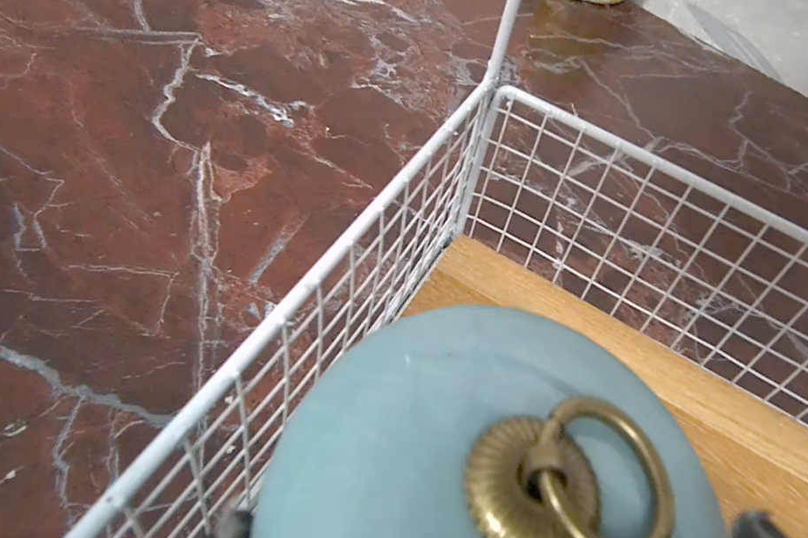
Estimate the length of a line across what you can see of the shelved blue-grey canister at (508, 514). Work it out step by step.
Actual span ≈ 7.5 cm
Endpoints: (256, 514), (720, 514)
Span in pixels = 720 - 256 = 464 px
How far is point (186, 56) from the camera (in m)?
0.30
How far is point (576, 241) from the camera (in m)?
0.28
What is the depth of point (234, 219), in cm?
24.3
